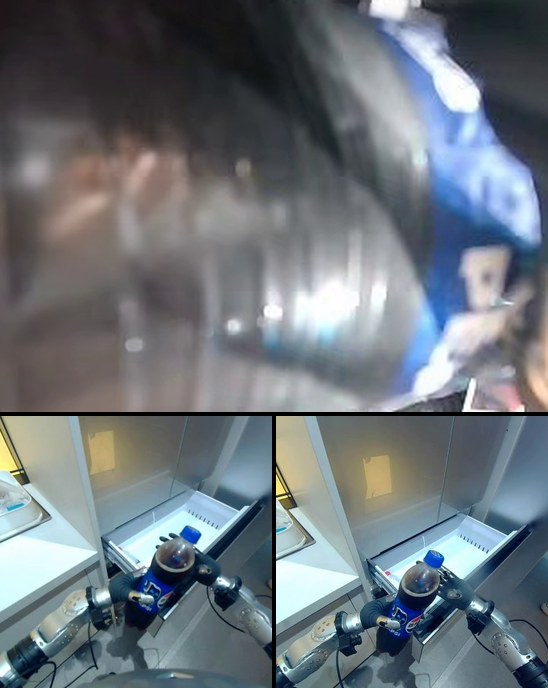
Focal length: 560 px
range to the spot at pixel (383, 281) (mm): 75
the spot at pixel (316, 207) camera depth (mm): 68
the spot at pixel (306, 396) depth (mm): 71
